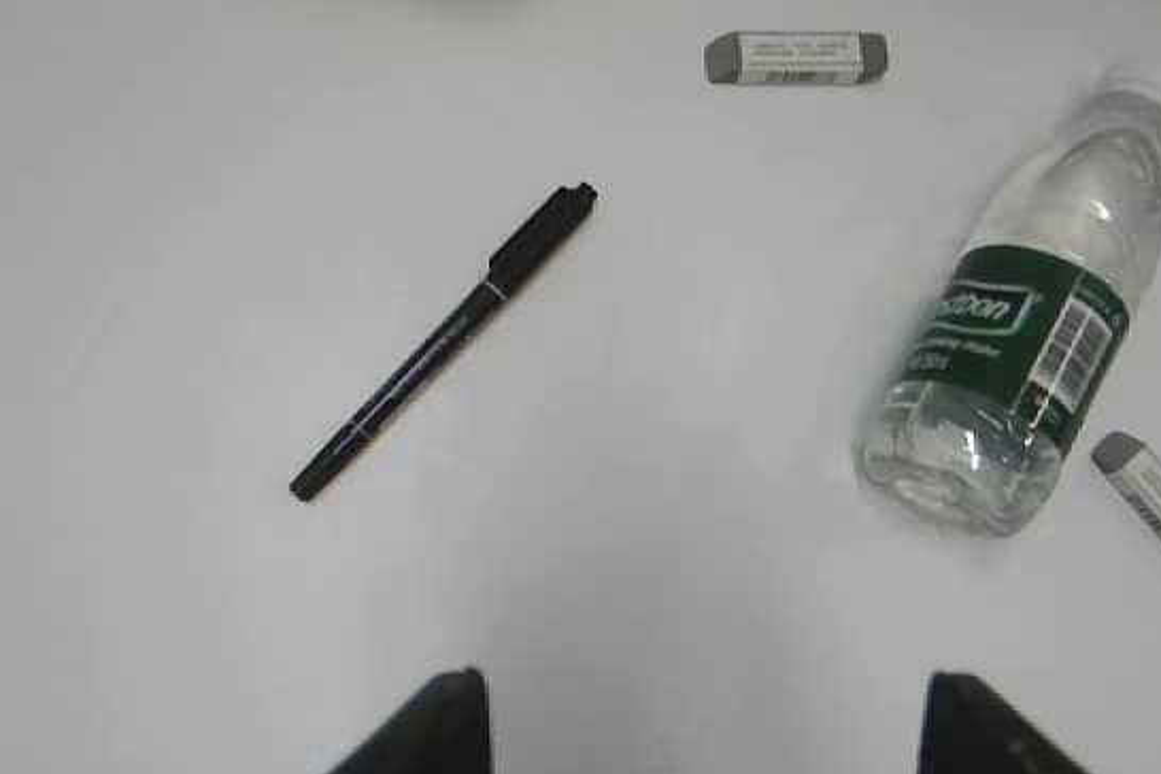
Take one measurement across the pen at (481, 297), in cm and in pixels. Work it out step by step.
True span ≈ 13.9 cm
Edges: (291, 493), (590, 187)
Span in pixels = √((590 - 291)² + (493 - 187)²) = 428 px
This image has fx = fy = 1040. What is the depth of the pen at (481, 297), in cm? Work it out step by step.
Depth = focal length · true span / span in pixels = 1040 · 13.9 / 428 = 33.8 cm
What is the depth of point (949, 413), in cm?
31.8
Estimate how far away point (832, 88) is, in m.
0.383
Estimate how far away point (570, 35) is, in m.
0.370
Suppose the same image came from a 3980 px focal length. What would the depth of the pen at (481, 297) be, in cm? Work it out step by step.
Depth = focal length · true span / span in pixels = 3980 · 13.9 / 428 = 129.3 cm
